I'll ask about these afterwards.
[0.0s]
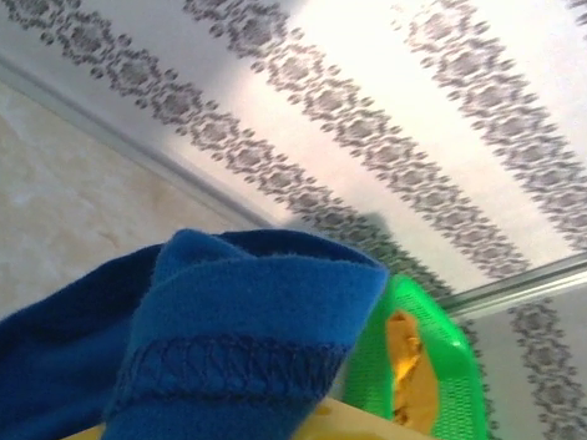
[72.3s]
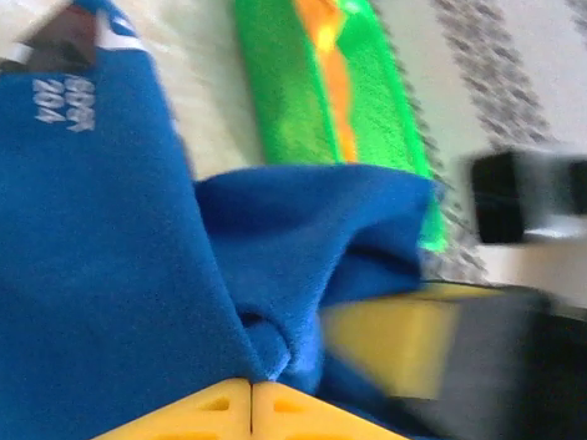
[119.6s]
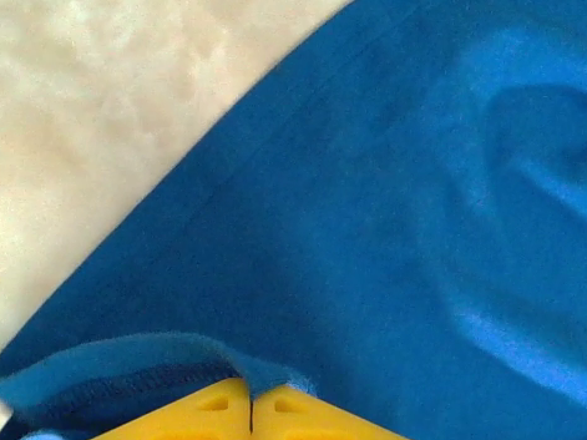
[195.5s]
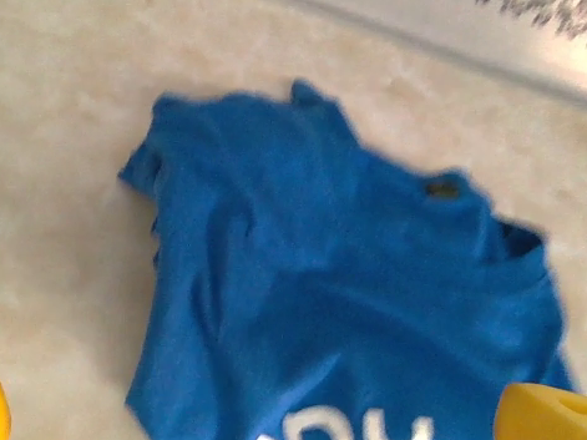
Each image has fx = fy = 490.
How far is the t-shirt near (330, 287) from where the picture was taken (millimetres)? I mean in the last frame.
approx. 229 mm
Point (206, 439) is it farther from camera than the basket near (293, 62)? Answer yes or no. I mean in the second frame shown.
no
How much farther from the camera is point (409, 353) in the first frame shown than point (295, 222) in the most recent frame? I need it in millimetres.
413 mm
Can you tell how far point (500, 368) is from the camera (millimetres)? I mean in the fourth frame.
approx. 235 mm
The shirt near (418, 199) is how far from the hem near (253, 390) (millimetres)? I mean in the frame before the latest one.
approx. 147 mm
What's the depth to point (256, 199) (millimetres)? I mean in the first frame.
approx. 702 mm
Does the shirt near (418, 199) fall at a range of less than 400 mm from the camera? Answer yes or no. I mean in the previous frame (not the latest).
yes
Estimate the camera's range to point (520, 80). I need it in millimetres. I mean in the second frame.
approx. 646 mm
